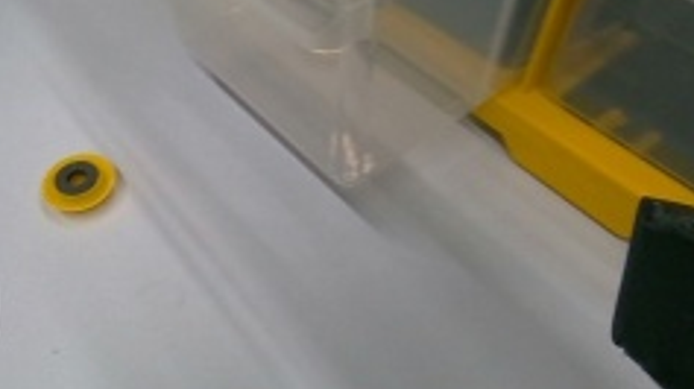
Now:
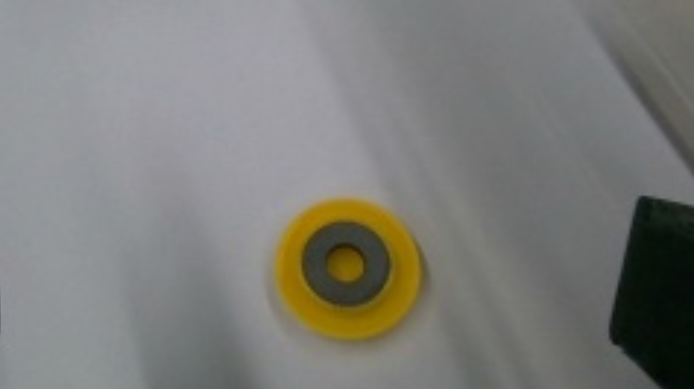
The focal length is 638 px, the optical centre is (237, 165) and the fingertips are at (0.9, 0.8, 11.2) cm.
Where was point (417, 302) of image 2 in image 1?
[114, 189]
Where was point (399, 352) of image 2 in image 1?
[110, 212]
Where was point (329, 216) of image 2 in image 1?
[67, 162]
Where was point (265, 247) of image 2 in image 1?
[36, 186]
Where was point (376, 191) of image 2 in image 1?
[92, 147]
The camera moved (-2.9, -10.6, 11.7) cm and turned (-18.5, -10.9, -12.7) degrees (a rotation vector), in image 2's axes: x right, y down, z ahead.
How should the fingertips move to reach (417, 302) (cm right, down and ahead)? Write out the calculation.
Match in image 1: (114, 189)
Lens distortion: small
Without the rotation = (114, 189) rotated by (18.5, 10.9, 12.7) degrees = (255, -35)
Shift in y = -35 - 302 = -337 px
Pixels from centre = -35 - 165 = -200 px
Depth = (focal length * move down - pixels from centre * move ahead) / shift = (638 * (-10.6) - (-200) * 11.7) / (-337) = (-6762.8 - (-2340)) / (-337) = -4422.8 / (-337) = 13.1 cm
Right of the camera = (x - centre x) * depth / focal length = (417 - 237) * 13.1 / 638 = 3.7 cm
Down from the camera = (y - centre y) * depth / focal length = (302 - 165) * 13.1 / 638 = 2.8 cm
Offset = (right, down, depth) - fingertips = (3.7, 2.8, 13.1) - (0.9, 0.8, 11.2) = (2.8, 2.0, 1.9) cm
Between the fingers? no
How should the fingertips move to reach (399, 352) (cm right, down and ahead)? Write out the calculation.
Match in image 1: (110, 212)
Lens distortion: small
Without the rotation = (110, 212) rotated by (18.5, 10.9, 12.7) degrees = (247, -12)
Shift in y = -12 - 352 = -364 px
Pixels from centre = -12 - 165 = -177 px
Depth = (focal length * move down - pixels from centre * move ahead) / shift = (638 * (-10.6) - (-177) * 11.7) / (-364) = (-6762.8 - (-2070.9)) / (-364) = -4691.9 / (-364) = 12.9 cm
Right of the camera = (x - centre x) * depth / focal length = (399 - 237) * 12.9 / 638 = 3.3 cm
Down from the camera = (y - centre y) * depth / focal length = (352 - 165) * 12.9 / 638 = 3.8 cm
Offset = (right, down, depth) - fingertips = (3.3, 3.8, 12.9) - (0.9, 0.8, 11.2) = (2.4, 3.0, 1.7) cm
Between the fingers? no
